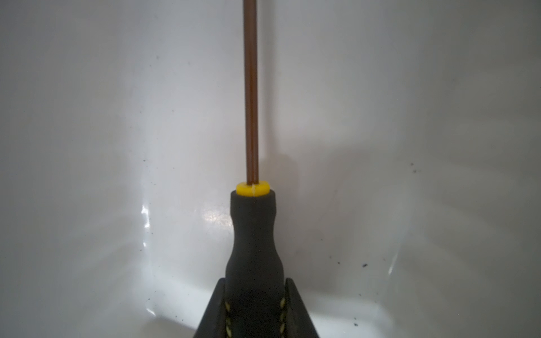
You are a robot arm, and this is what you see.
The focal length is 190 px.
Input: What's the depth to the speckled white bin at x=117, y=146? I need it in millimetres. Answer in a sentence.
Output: I'd estimate 91 mm.
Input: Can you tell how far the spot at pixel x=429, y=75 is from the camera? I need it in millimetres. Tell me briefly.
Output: Somewhere near 71 mm.
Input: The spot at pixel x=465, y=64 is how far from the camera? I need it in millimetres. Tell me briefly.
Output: Roughly 68 mm.
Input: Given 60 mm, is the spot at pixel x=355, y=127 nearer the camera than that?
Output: no
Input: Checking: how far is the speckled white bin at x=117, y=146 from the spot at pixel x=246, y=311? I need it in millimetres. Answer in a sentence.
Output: I'd say 90 mm.
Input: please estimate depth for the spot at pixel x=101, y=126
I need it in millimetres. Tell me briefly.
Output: 86 mm, roughly.
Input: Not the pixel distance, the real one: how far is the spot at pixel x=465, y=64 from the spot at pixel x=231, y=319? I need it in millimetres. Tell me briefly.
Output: roughly 120 mm
